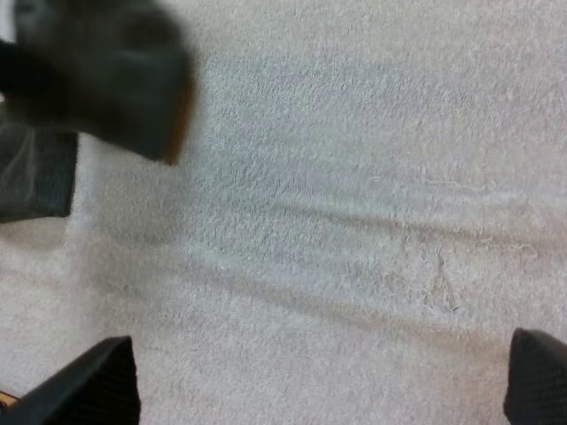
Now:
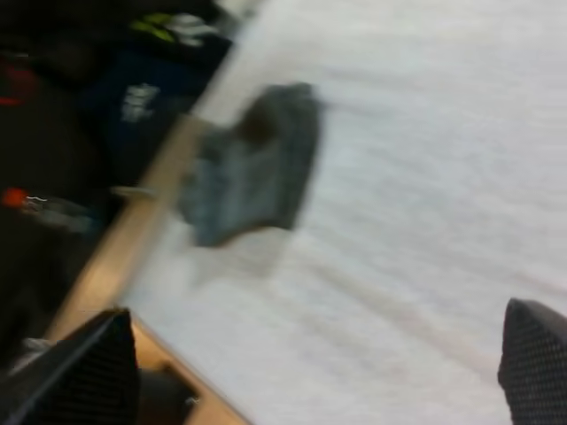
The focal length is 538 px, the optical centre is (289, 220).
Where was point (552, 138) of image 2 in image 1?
[284, 71]
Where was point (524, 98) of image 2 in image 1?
[257, 40]
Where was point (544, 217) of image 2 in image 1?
[287, 139]
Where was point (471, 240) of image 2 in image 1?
[234, 172]
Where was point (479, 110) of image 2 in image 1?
[223, 56]
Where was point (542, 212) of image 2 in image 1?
[285, 135]
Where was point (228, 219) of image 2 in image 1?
out of view
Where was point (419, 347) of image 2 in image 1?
[205, 278]
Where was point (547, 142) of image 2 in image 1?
[281, 76]
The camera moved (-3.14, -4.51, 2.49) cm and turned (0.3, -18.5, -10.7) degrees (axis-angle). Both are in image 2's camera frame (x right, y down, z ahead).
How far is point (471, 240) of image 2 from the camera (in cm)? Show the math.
In image 1: (234, 172)
Lens distortion: small
Without the rotation = (234, 172) rotated by (-0.3, 18.5, 10.7) degrees = (419, 181)
Disparity in y = 181 - 240 = -59 px
Pixels from centre = 181 - 220 = -39 px
Depth = (focal length · move down - pixels from centre · move ahead) / disparity = (538 · (-4.51) - (-39) · 2.49) / (-59) = (-2426.38 - (-97.11)) / (-59) = -2329.27 / (-59) = 39.5 cm
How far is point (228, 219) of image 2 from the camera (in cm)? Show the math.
In image 1: out of view, so can't triangulate
Depth by eye ≈ 56.8 cm
